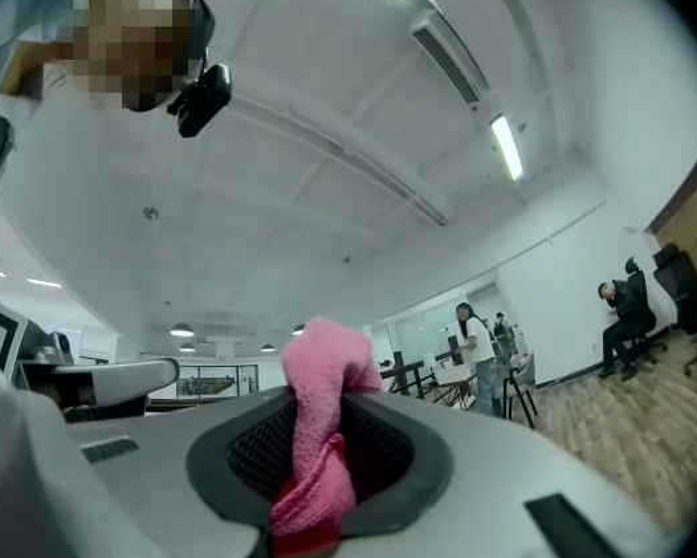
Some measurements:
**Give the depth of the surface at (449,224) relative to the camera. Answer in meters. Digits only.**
3.762

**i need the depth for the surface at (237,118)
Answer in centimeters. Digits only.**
160.0

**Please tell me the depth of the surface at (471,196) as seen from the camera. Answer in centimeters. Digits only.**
341.5

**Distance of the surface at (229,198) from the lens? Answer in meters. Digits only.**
2.493

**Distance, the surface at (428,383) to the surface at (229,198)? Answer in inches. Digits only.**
144.3

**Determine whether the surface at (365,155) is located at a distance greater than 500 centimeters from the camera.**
no

